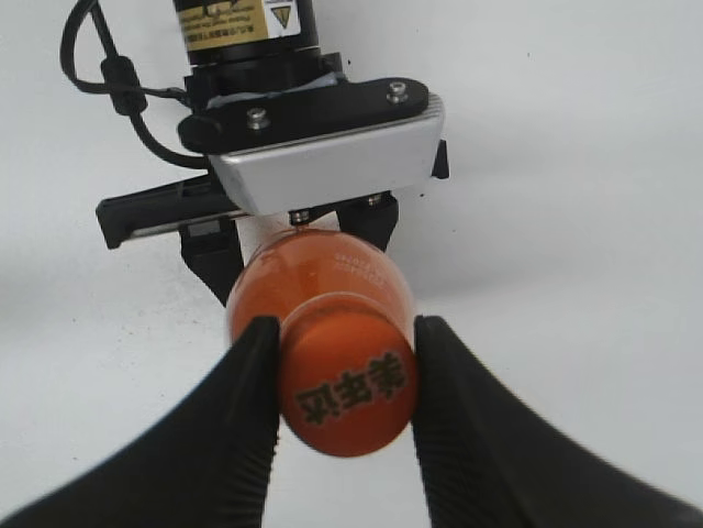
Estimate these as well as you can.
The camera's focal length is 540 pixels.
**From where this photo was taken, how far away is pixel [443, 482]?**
92 mm

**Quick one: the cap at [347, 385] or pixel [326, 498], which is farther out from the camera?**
pixel [326, 498]

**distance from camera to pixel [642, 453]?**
378 mm

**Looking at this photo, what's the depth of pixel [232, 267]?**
236 mm

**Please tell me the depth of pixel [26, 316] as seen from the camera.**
325 mm

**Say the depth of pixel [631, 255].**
375 mm

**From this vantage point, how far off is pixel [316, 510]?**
351 mm

